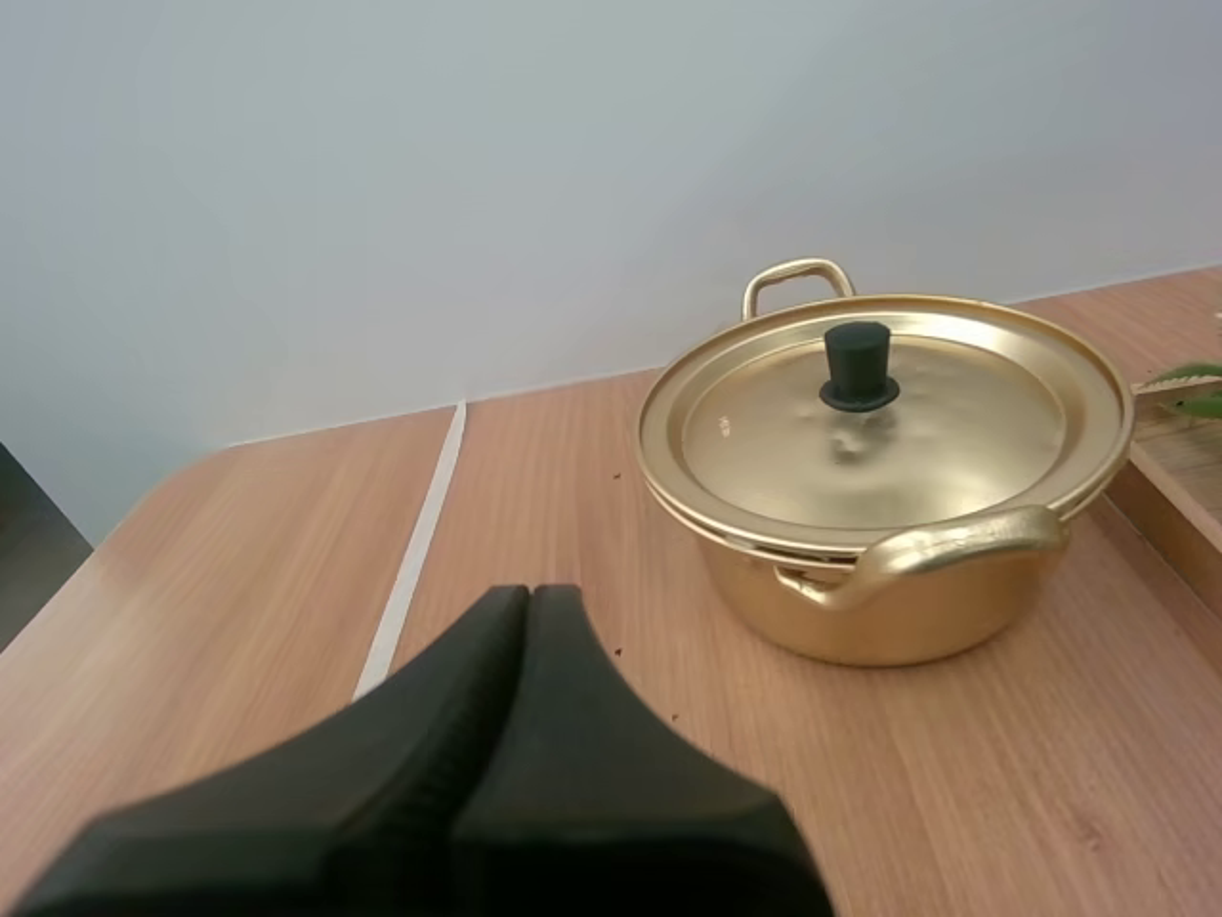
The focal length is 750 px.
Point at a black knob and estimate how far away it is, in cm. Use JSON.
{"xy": [858, 365], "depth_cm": 25.7}
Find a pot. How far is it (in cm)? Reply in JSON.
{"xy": [879, 497], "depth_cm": 23.3}
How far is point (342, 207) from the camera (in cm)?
43.6
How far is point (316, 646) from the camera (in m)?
0.332
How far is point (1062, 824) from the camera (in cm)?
20.8
